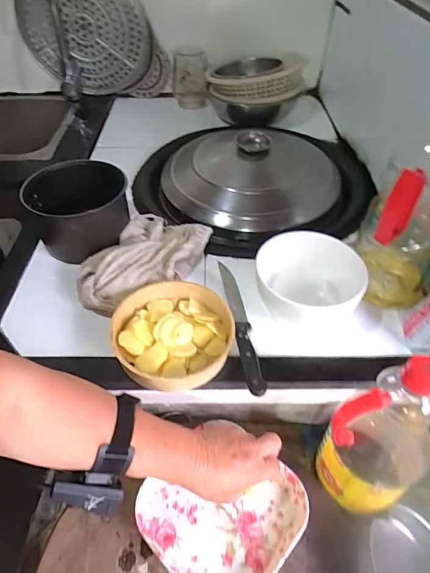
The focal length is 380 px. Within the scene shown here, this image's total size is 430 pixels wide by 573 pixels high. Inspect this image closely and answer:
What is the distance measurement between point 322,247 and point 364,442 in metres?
0.276

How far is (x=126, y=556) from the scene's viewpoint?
456 millimetres

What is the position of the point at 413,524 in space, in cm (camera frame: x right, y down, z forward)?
(25.7, 30.7, 50.9)

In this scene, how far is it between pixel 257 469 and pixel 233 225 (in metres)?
0.412

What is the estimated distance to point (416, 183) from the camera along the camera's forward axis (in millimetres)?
443

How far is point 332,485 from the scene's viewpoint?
0.504 m

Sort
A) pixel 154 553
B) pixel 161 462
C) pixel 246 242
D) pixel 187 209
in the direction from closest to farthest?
pixel 161 462 < pixel 154 553 < pixel 246 242 < pixel 187 209

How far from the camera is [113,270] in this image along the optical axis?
55.3 cm

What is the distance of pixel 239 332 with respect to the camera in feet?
1.750

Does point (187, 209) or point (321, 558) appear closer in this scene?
point (321, 558)

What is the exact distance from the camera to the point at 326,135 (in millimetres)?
1011

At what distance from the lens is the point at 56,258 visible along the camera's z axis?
64.6 centimetres

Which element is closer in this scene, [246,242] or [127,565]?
[127,565]

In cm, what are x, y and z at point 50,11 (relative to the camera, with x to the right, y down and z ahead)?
(-42.3, -70.6, 93.4)

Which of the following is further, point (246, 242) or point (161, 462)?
point (246, 242)

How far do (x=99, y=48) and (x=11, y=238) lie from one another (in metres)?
0.878

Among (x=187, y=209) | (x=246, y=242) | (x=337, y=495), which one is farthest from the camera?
(x=187, y=209)

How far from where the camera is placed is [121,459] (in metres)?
0.365

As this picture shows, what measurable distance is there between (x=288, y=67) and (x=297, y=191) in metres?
0.389

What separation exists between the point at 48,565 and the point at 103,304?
0.313 metres

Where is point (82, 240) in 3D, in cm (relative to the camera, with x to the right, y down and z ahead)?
(-25.6, -9.0, 72.4)

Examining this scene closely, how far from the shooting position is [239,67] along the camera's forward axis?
39.48 inches

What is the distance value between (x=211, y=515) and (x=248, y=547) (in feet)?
0.178
